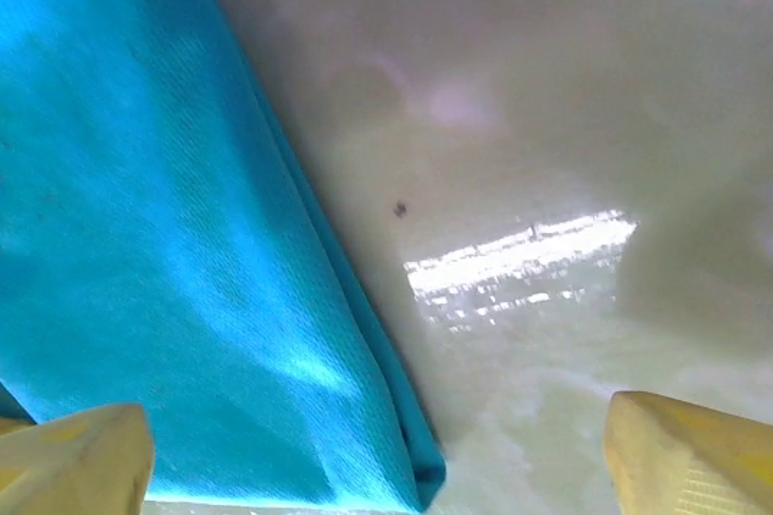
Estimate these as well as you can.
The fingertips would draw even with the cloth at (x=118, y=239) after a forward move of sixty millimetres.
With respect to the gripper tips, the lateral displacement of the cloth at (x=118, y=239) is sixty-seven millimetres left.
